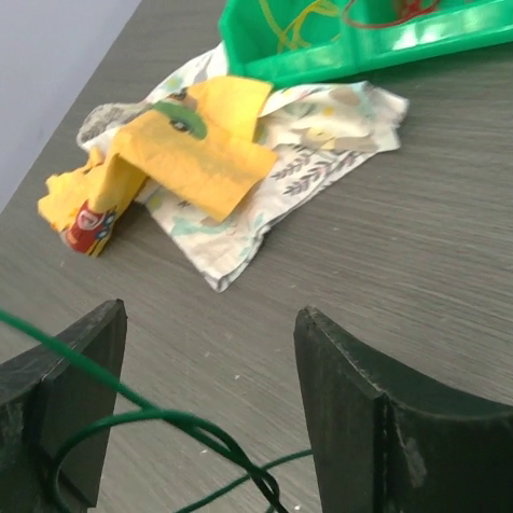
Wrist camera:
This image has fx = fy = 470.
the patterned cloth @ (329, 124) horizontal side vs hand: Right.
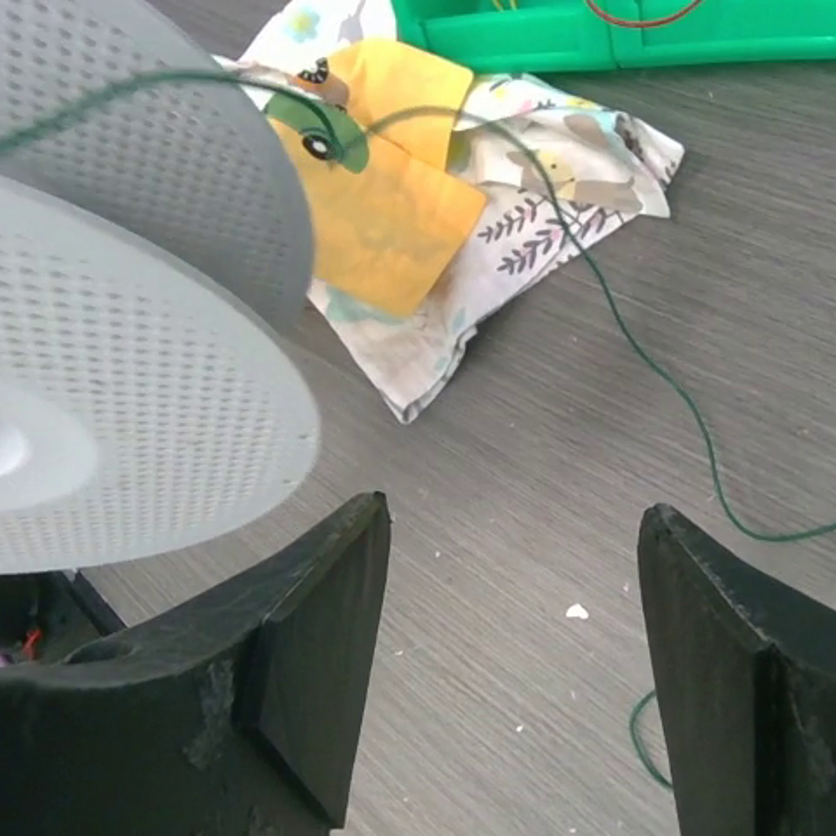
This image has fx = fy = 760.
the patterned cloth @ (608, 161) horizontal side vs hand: Right.
